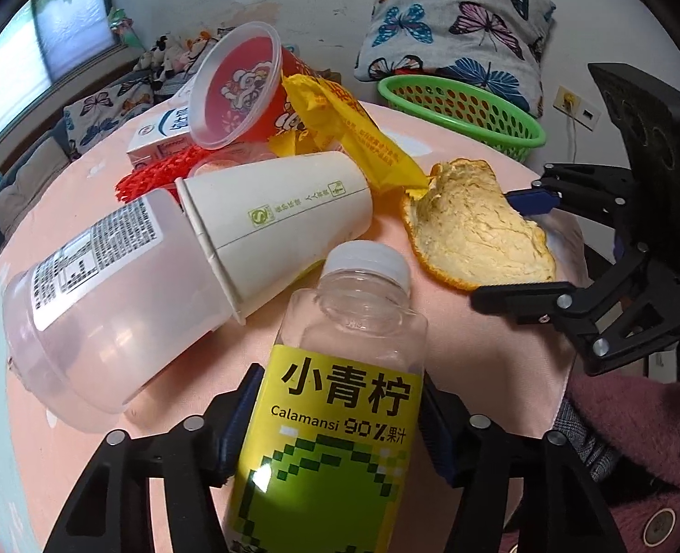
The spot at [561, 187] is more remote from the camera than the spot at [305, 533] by 0.077m.
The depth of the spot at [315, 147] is 0.146m.
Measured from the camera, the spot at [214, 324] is 0.106m away.
